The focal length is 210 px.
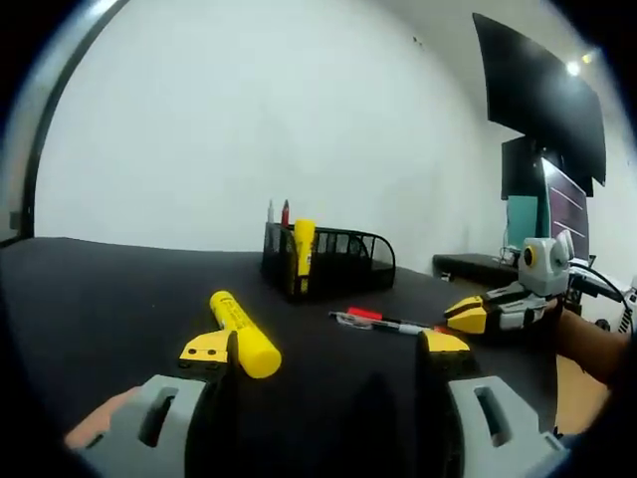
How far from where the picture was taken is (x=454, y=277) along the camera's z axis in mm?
1069

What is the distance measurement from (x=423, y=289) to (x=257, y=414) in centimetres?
40.7

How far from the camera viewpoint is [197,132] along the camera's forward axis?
0.444 meters

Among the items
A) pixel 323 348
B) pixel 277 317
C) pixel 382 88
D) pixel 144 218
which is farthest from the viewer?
pixel 382 88

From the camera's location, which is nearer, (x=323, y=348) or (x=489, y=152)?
(x=323, y=348)

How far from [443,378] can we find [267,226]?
0.353 m

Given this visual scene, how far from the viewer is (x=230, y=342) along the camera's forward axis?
9.5cm

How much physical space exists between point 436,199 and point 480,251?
1.062 metres

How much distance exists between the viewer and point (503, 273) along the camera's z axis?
2.623 feet

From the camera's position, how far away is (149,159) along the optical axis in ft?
1.249

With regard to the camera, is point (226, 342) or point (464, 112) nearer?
point (226, 342)

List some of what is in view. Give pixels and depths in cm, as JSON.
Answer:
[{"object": "loose glue stick", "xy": [242, 334], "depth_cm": 13.8}]

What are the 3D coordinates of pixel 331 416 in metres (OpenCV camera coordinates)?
(0.005, 0.109, 0.095)

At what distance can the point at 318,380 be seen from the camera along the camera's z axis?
13.0 cm

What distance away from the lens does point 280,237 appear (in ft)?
1.078

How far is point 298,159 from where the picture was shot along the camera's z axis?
630mm

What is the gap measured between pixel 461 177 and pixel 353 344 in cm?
150.1

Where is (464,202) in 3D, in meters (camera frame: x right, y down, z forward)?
(1.033, -0.265, 1.277)
